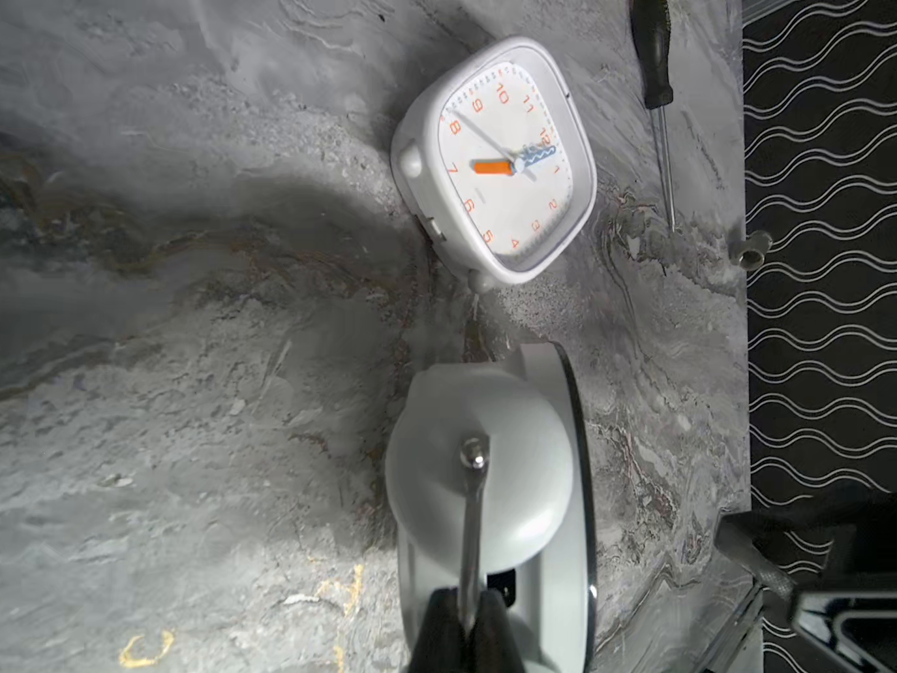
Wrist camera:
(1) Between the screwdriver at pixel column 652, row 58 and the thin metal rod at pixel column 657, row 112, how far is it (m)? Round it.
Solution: Approx. 0.05 m
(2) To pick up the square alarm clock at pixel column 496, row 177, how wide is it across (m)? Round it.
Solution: Approx. 0.10 m
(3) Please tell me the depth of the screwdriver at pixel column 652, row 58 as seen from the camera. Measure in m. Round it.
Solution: Approx. 0.36 m
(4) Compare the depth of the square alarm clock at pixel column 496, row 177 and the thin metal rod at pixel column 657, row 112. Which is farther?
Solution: The thin metal rod
